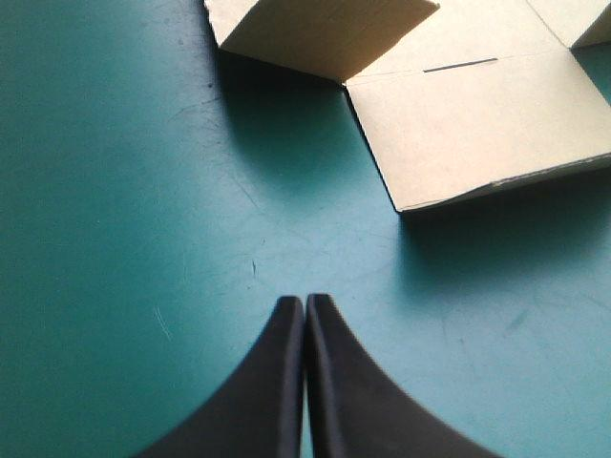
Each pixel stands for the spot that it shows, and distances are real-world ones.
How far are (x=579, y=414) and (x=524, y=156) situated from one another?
156mm

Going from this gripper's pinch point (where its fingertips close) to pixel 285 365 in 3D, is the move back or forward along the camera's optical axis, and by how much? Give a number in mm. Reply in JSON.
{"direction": "back", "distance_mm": 36}

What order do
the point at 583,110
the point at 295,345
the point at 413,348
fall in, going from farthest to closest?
the point at 583,110
the point at 413,348
the point at 295,345

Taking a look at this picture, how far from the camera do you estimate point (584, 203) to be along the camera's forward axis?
0.979 feet

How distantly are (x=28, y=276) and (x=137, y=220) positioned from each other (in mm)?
60

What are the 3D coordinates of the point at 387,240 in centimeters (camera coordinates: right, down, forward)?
(5.0, 2.1, 27.4)

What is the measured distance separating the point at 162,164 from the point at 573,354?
0.825 ft

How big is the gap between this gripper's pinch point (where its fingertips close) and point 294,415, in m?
0.050

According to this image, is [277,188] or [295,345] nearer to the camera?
[295,345]

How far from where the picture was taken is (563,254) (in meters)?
0.279

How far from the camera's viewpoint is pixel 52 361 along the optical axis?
8.93 inches

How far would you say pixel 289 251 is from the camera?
0.265 meters

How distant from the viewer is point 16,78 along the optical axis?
1.018ft

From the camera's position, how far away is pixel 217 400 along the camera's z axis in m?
0.073

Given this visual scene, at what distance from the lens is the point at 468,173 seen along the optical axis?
0.300 metres

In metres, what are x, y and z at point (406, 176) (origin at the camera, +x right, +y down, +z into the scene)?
(0.065, -0.018, 0.295)

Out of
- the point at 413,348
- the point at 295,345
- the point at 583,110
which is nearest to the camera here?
the point at 295,345

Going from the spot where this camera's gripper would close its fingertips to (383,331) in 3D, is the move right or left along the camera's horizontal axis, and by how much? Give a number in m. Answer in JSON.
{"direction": "right", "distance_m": 0.041}

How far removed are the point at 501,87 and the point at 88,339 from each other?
1.014 feet

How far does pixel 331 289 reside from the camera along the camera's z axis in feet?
0.840

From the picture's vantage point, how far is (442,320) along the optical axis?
0.253 m

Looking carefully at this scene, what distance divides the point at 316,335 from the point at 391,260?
180 millimetres

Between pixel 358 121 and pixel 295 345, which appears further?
pixel 358 121

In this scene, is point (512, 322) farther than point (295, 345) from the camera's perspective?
Yes

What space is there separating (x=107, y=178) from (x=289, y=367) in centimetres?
23.0

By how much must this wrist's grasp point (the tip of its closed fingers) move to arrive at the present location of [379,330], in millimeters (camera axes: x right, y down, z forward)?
(39, 34, 127)

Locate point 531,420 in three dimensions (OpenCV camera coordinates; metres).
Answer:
(0.111, 0.104, 0.231)
